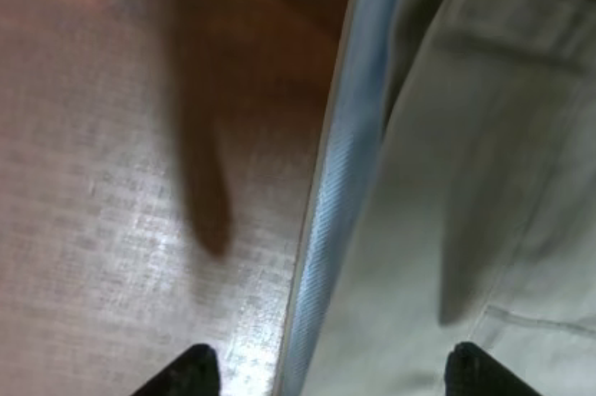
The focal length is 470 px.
1. Camera view: the fabric at [570, 243] left or right of the gripper?
Right
2. In the direction the gripper is pointing, how far off is the fabric at [570, 243]?
0.030 m
